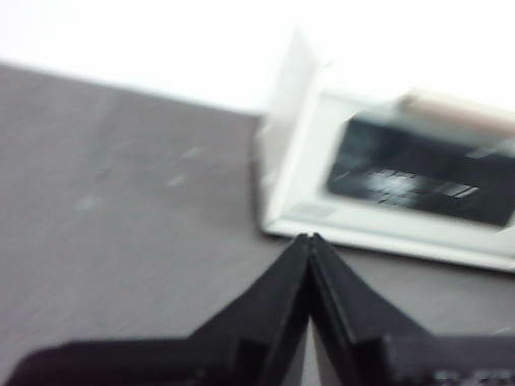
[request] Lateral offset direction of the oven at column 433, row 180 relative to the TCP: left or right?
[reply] Right
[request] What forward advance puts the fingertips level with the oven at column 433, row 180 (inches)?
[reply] Around 12.4 in
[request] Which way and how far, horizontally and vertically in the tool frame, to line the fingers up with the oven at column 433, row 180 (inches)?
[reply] 4.8 in to the right, 4.4 in down
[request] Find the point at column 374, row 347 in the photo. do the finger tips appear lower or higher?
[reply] Higher
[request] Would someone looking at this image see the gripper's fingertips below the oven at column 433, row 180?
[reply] Yes
